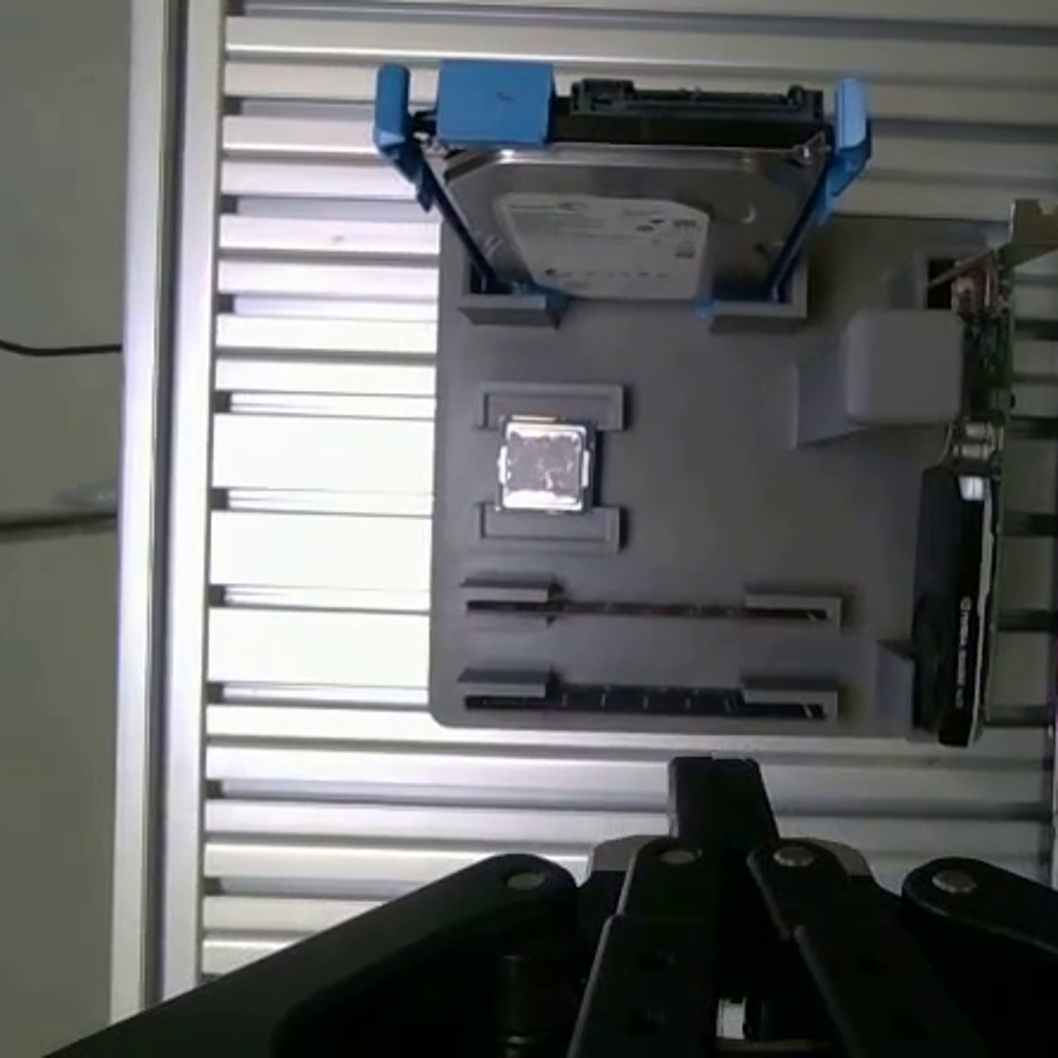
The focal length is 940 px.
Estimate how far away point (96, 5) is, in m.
1.167
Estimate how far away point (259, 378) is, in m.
0.377
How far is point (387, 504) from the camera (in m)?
0.377
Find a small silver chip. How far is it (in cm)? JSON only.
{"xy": [544, 454], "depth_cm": 35.9}
